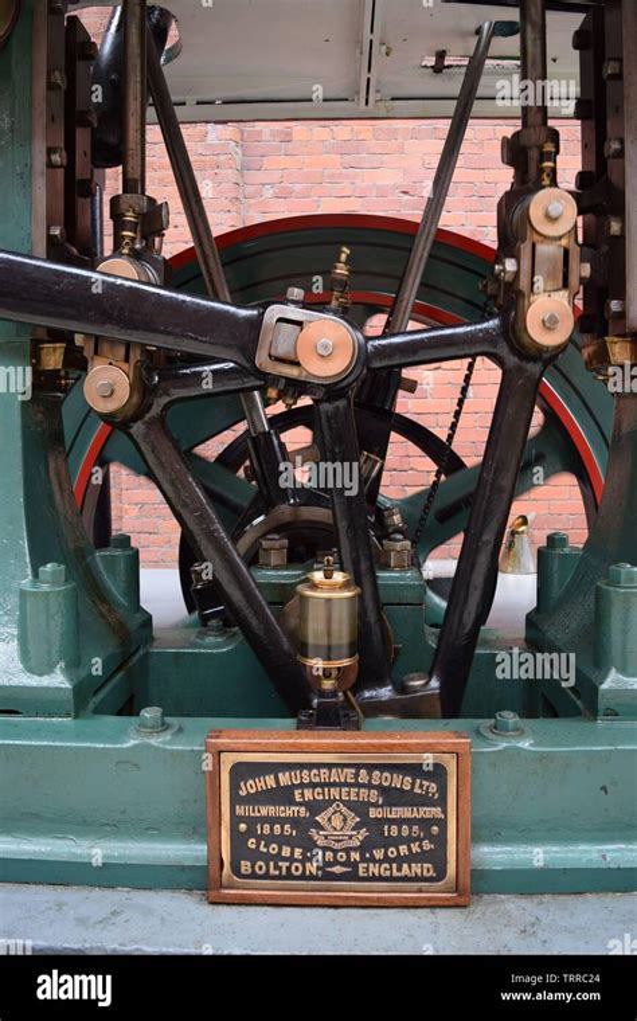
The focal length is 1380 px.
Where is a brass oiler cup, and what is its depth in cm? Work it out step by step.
Location: (328, 626)
Endpoints: (325, 558), (339, 689)
Span in the image = sqrt((339 - 325)**2 + (689 - 558)**2) = 132 px
Actual span ~ 22.2 cm
Distance from the camera = focal length * actual span / span in the image = 1380 * 22.2 / 132 = 232.1 cm
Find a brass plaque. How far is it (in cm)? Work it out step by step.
Location: (339, 817)
Endpoints: (210, 814), (468, 820)
Span in the image = sqrt((468 - 210)**2 + (820 - 814)**2) = 258 px
Actual span ~ 40.6 cm
Distance from the camera = focal length * actual span / span in the image = 1380 * 40.6 / 258 = 217.2 cm
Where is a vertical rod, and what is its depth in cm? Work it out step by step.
Location: (196, 211)
Endpoints: (148, 34), (257, 433)
Span in the image = sqrt((257 - 148)**2 + (433 - 34)**2) = 414 px
Actual span ~ 91.8 cm
Distance from the camera = focal length * actual span / span in the image = 1380 * 91.8 / 414 = 306.0 cm
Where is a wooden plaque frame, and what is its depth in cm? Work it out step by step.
Location: (356, 759)
Endpoints: (208, 810), (469, 813)
Span in the image = sqrt((469 - 208)**2 + (813 - 810)**2) = 261 px
Actual span ~ 41.0 cm
Distance from the camera = focal length * actual span / span in the image = 1380 * 41.0 / 261 = 216.8 cm
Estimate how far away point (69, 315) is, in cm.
225.8
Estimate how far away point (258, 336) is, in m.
2.27
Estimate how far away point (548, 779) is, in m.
2.21
